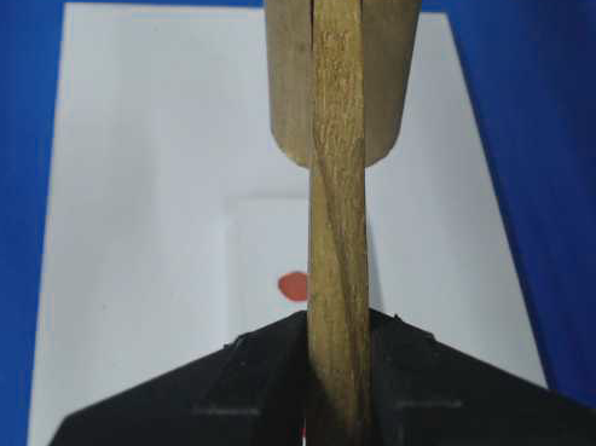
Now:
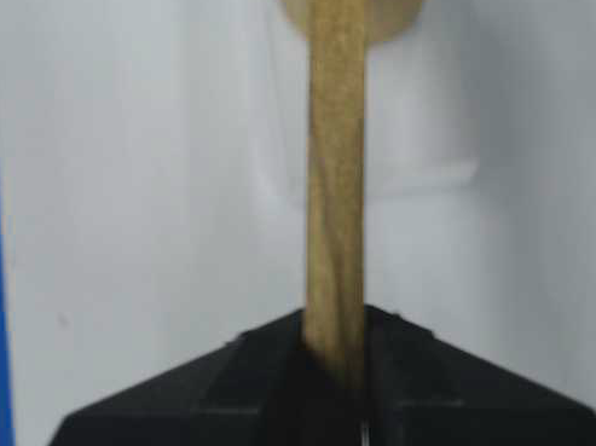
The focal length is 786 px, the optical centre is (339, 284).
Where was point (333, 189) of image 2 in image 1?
moved
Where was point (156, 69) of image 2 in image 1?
out of view
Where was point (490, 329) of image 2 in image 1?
out of view
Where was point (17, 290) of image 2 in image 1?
out of view
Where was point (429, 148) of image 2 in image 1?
out of view
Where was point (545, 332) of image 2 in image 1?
out of view
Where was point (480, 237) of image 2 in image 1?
out of view
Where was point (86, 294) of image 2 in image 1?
out of view
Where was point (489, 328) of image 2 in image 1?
out of view
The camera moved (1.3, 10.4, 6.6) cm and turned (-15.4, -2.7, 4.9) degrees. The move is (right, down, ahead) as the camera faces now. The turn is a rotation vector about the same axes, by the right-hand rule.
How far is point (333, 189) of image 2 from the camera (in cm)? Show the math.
In image 1: it moved, so can't triangulate
Depth ~ 12.9 cm
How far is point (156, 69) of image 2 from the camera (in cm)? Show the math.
In image 1: out of view, so can't triangulate
Depth ~ 24.8 cm
